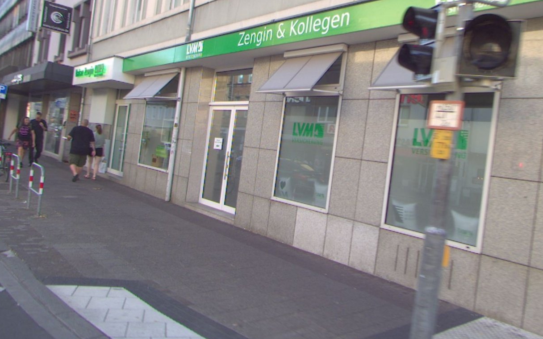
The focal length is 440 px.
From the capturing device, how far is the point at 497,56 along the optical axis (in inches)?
108

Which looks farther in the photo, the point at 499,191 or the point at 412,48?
the point at 499,191

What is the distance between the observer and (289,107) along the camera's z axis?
807 centimetres

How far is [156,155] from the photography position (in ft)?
44.2

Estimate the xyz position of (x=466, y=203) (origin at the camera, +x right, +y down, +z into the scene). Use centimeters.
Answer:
(232, 39, 506)

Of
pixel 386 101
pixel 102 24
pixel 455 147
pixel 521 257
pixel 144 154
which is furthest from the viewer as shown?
pixel 102 24

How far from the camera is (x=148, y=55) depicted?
12179 mm

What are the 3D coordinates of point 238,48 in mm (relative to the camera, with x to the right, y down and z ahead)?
(-617, -2247, 8571)

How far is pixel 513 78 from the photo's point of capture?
2.68 meters

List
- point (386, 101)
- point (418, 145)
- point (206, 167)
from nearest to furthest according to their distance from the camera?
point (418, 145)
point (386, 101)
point (206, 167)

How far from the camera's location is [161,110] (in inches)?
529

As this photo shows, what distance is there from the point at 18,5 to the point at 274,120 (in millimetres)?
34782

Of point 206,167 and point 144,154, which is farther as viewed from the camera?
point 144,154

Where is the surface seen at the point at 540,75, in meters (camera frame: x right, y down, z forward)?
(2.89, -0.97, 4.45)

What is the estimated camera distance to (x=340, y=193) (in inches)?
264

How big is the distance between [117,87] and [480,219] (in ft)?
42.3

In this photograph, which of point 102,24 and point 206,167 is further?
point 102,24

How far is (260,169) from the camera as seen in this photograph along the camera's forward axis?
838 cm

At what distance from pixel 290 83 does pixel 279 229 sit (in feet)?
8.04

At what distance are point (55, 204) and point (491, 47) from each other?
9.19 m

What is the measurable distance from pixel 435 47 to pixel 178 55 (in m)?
8.41

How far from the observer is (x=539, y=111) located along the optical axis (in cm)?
444

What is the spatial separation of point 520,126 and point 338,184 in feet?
9.11
